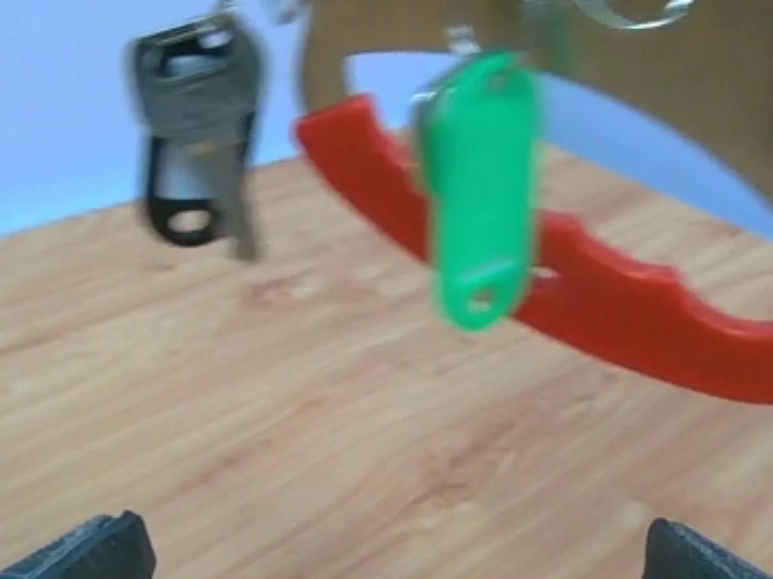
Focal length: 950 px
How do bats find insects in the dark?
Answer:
Many bats use echolocation, making high-pitched calls and listening for the echoes.
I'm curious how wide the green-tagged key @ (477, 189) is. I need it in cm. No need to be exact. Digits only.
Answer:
2
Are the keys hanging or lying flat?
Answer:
Hanging
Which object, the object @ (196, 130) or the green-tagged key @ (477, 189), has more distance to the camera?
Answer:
object @ (196, 130)
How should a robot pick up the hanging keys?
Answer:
Approach slowly, wait for any swinging to stop, and grip a tag or key gently by its flat faces.
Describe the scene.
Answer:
Keys and plastic tags hang in front of a surface with a light wood grain pattern. Behind them are a curved red piece with a scalloped edge and a brown curved object. The background beyond the wood surface is pale blue, and two dark tips show at the bottom corners.
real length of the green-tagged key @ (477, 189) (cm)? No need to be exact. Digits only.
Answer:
4
